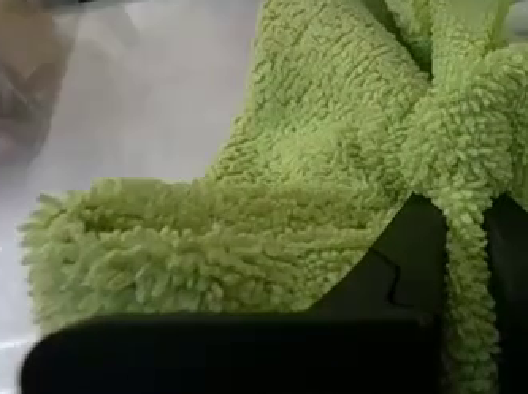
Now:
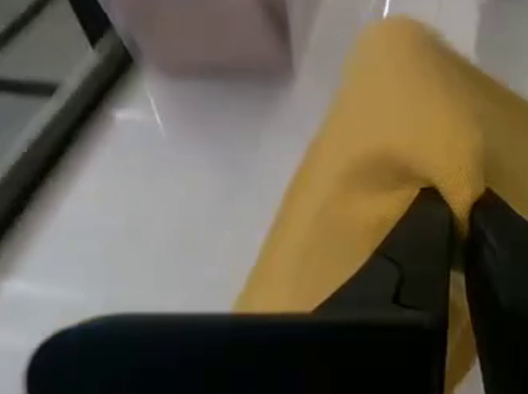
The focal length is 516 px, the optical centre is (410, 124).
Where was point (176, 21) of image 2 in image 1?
out of view
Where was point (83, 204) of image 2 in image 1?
out of view
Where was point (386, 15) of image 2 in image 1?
[130, 56]
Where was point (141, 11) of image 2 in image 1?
out of view
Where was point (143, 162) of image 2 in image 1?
out of view
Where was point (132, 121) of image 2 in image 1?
out of view
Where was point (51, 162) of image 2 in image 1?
out of view
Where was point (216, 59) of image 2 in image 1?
out of view
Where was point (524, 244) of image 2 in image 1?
on the gripper
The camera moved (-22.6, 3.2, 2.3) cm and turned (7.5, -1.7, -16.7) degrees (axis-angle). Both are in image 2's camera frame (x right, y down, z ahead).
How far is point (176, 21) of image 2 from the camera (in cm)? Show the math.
In image 1: out of view, so can't triangulate
Depth by eye ~ 40.8 cm
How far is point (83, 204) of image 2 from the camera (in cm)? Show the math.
In image 1: out of view, so can't triangulate
Depth by eye ~ 36.4 cm
